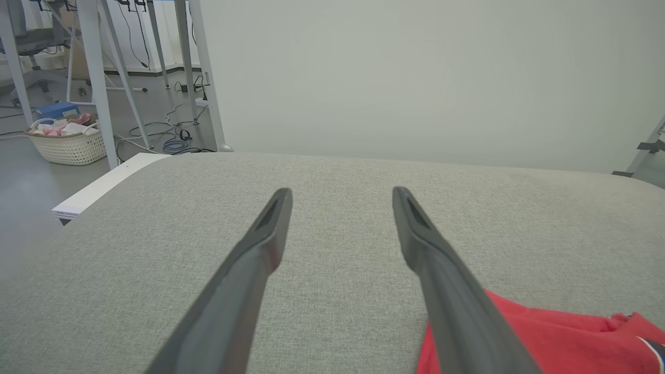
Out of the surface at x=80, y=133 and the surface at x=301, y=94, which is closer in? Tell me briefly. The closer one is the surface at x=301, y=94.
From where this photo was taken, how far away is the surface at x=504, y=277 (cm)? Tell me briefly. It's 26.1 centimetres away.
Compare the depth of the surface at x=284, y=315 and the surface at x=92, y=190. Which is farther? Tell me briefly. Probably the surface at x=92, y=190.
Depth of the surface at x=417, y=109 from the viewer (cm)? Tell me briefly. 65.0 centimetres or so.
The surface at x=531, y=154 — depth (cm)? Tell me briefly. Its depth is about 67.7 centimetres.
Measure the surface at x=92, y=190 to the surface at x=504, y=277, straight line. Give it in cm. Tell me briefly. 95.9 centimetres
